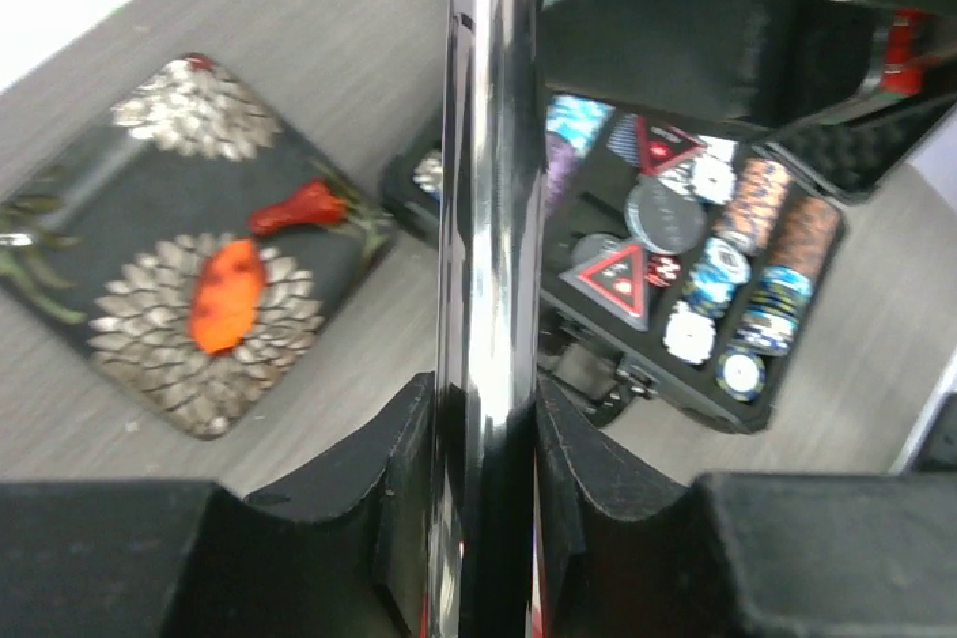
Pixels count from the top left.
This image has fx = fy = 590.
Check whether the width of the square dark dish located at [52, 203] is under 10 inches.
yes
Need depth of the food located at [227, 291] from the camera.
The depth at the food located at [227, 291] is 14.6 inches.
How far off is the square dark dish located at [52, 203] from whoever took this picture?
The distance between the lens and the square dark dish located at [52, 203] is 14.1 inches.
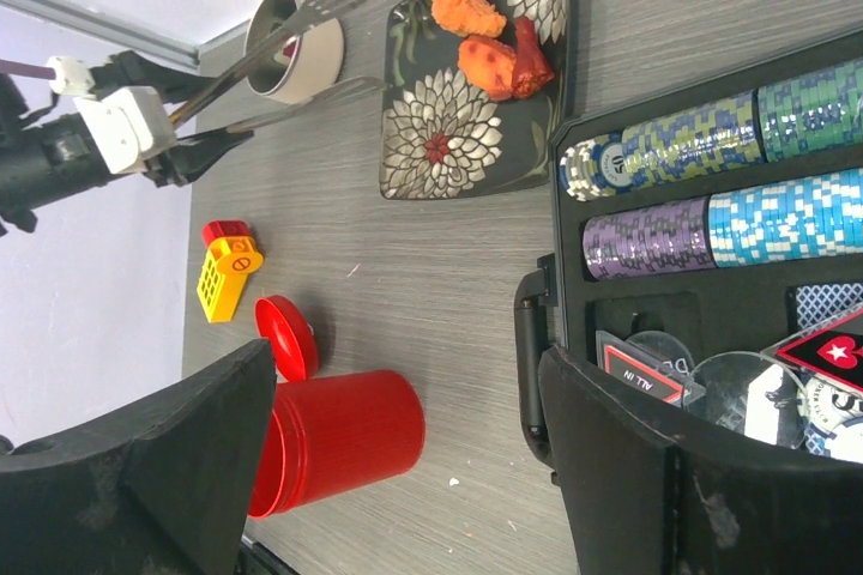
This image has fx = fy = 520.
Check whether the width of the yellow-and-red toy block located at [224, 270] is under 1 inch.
no
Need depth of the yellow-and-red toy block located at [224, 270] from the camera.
The depth at the yellow-and-red toy block located at [224, 270] is 26.6 inches.
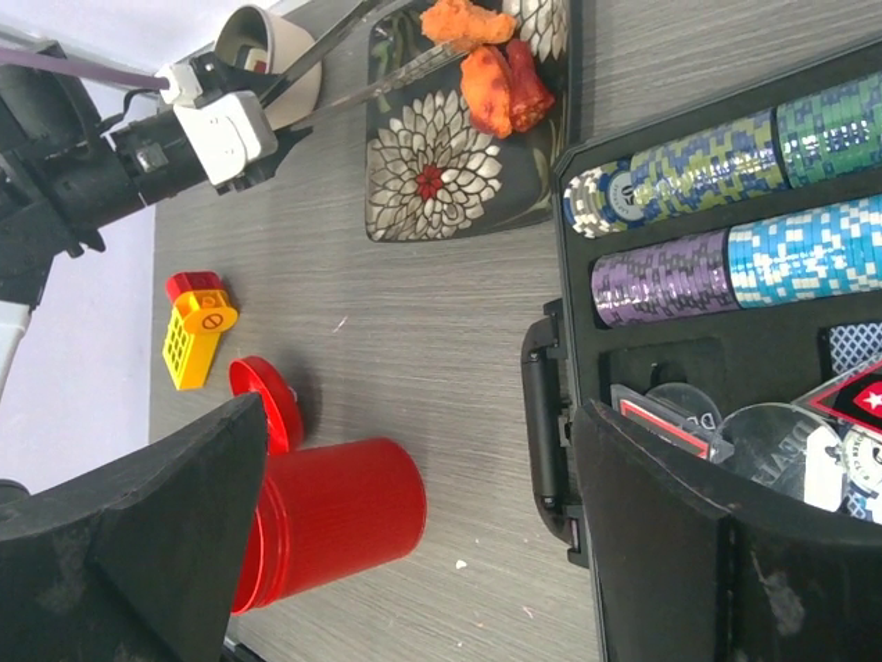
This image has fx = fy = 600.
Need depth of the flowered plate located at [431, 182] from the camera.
The depth at the flowered plate located at [431, 182] is 18.9 inches.
